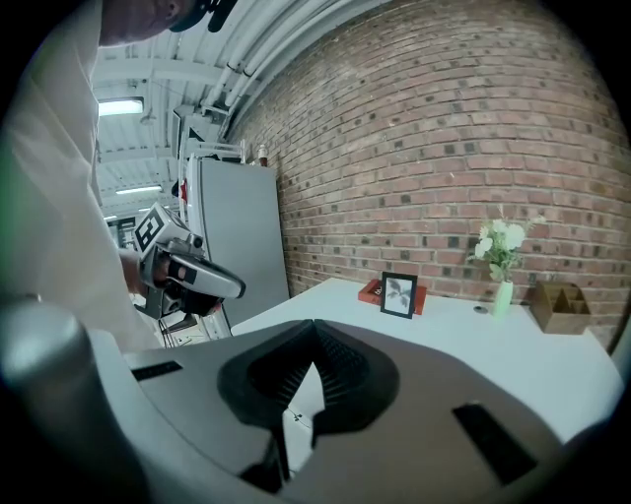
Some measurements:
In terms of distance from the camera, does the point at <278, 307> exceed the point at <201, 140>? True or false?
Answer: False.
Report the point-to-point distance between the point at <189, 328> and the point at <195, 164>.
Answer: About 1198 millimeters.
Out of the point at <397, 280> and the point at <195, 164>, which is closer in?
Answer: The point at <397, 280>.
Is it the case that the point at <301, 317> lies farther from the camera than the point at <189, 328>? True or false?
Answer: False.
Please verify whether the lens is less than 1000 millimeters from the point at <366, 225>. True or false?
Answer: True.
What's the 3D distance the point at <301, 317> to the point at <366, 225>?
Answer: About 498 millimeters.
